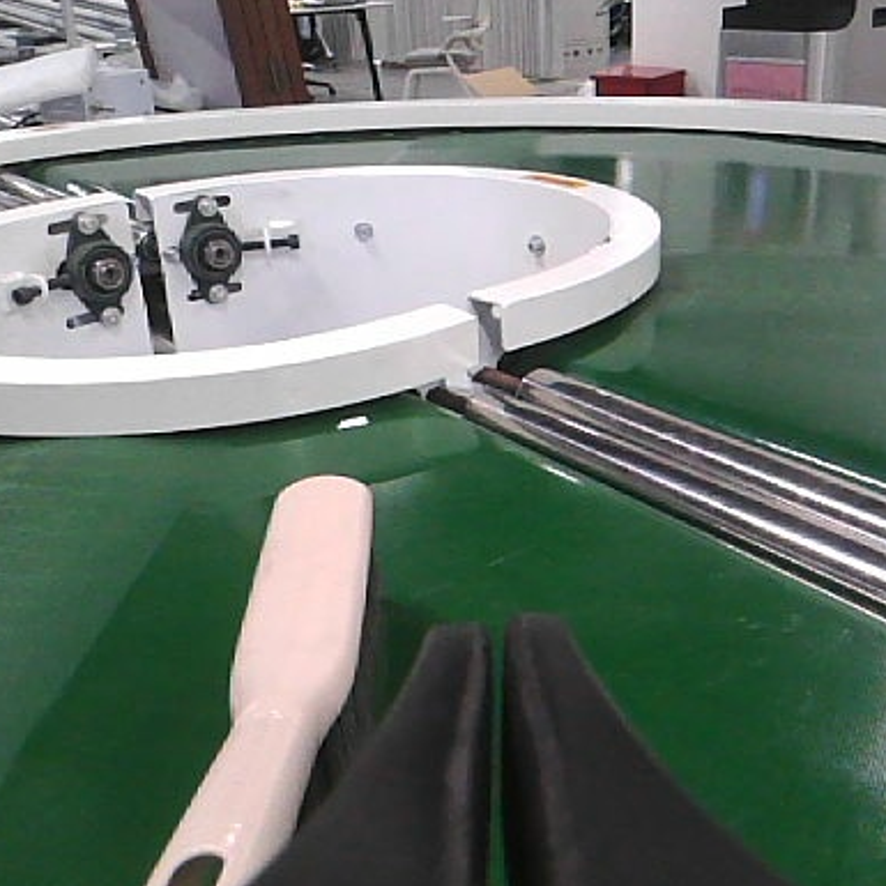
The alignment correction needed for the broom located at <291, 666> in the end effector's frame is 5.6 cm left and 11.7 cm down.
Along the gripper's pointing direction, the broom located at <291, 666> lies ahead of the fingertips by 18.4 cm.
